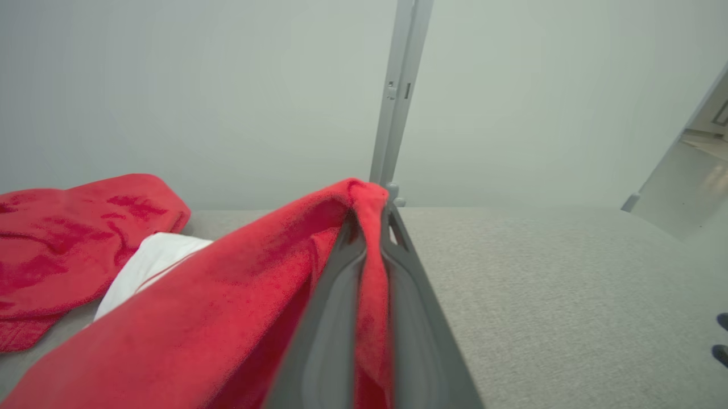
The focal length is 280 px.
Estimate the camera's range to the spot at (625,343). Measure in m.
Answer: 0.264 m.
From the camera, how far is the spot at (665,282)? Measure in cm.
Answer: 35.9 cm.
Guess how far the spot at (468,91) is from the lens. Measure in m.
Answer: 0.644 m.
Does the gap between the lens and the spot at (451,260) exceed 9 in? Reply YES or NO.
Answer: YES.
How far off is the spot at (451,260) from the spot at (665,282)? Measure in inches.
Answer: 12.3 in.
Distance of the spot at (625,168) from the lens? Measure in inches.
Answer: 34.4 in.
